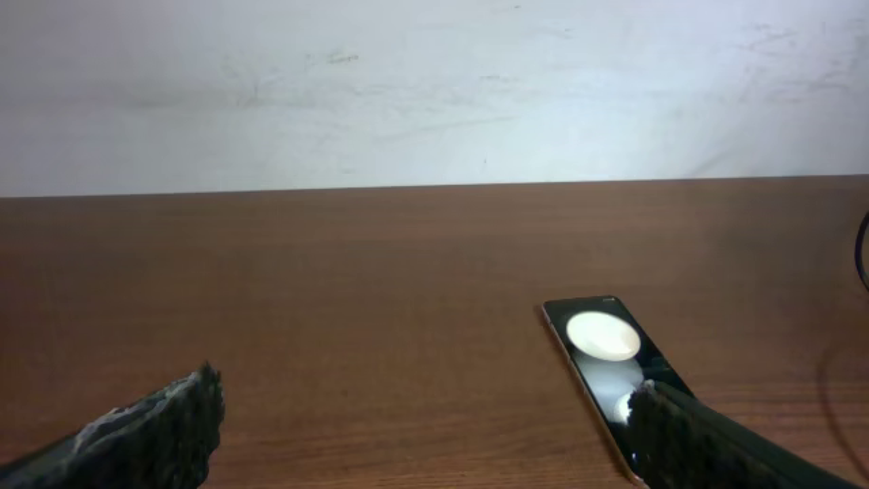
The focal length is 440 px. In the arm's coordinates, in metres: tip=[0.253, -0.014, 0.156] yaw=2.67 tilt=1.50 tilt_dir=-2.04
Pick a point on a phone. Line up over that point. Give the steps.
Phone: pixel (617, 359)
Going straight down, the gripper lands: below the picture
Error right in the picture ≈ 0.132 m
Error up in the picture ≈ 0.174 m
Picture right, in the arm's axes = (cos(yaw), sin(yaw)) = (cos(2.67), sin(2.67)) = (-0.891, 0.454)
Picture up, in the arm's axes = (-sin(yaw), cos(yaw)) = (-0.454, -0.891)
Move = error right · picture right + error up · picture up = 0.132 · (-0.891, 0.454) + 0.174 · (-0.454, -0.891) = (-0.197, -0.095) m
Goal = tip + move = (0.253, -0.014) + (-0.197, -0.095) = (0.056, -0.109) m
Distance to move = √((-0.197)² + (-0.095)²) = 0.219 m
Lined up to begin with (within 0.02 m)? 0.219 ≥ 0.02, so no
